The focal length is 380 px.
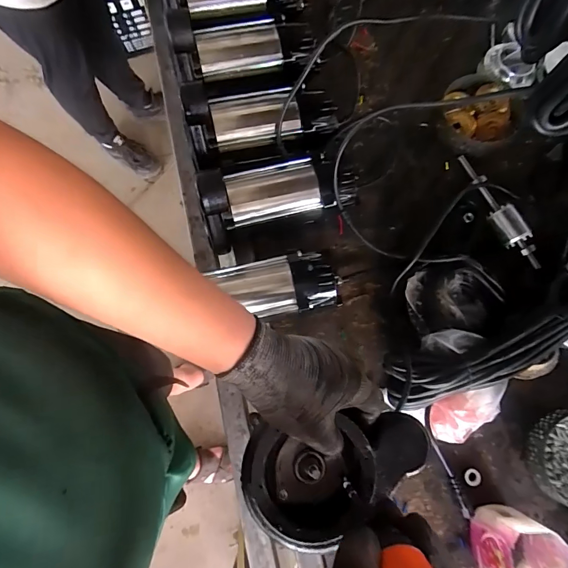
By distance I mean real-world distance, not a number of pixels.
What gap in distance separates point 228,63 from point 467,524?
78.5 cm

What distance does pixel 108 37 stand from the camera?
4.105ft

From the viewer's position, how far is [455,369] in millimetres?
499

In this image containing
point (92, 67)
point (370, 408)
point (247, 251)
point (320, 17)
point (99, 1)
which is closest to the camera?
point (370, 408)

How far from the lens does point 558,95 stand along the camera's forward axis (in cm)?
28.1

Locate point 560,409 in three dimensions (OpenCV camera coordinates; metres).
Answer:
(0.404, 0.183, 0.559)

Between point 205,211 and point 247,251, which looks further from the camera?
point 247,251

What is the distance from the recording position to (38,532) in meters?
0.22

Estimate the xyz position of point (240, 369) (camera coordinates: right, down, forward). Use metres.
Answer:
(-0.033, 0.063, 0.283)

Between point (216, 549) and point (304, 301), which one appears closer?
point (304, 301)

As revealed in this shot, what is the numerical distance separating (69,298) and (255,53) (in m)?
0.53

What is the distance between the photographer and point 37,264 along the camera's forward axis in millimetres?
258

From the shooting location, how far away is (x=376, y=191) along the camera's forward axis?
651 millimetres

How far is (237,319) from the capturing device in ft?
0.95

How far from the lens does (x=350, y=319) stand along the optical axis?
1.971ft

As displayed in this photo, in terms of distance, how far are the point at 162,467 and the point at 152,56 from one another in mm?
1663

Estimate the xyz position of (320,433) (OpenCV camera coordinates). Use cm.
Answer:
(2.9, 12.1, 31.0)

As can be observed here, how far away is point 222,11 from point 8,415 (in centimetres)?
70.7

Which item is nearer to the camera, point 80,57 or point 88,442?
point 88,442

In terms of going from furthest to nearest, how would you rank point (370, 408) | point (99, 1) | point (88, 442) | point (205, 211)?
point (99, 1) > point (205, 211) > point (370, 408) > point (88, 442)

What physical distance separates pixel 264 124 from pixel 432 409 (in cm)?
48.8

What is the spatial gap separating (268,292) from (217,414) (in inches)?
35.62

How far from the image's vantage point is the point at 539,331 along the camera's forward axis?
0.51 metres
